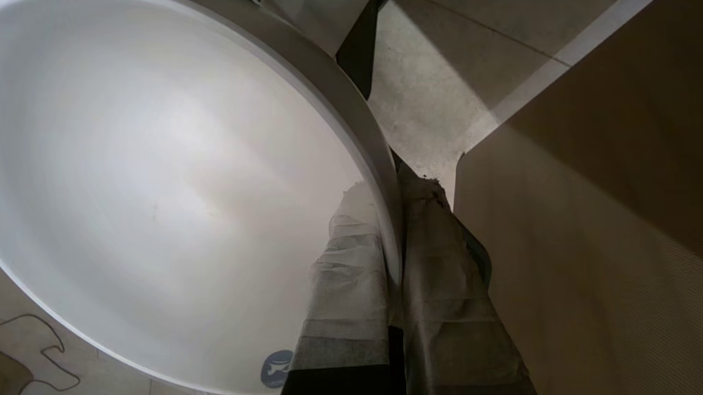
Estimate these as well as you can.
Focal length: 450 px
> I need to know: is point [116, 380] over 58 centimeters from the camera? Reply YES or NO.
YES
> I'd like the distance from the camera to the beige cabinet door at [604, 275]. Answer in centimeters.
Around 31.8 centimeters
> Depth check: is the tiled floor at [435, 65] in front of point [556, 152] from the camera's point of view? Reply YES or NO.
NO
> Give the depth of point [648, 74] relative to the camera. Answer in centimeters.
Around 42.8 centimeters
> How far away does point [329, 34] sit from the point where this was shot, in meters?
Around 0.432 meters
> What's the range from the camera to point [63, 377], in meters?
Around 1.333 meters
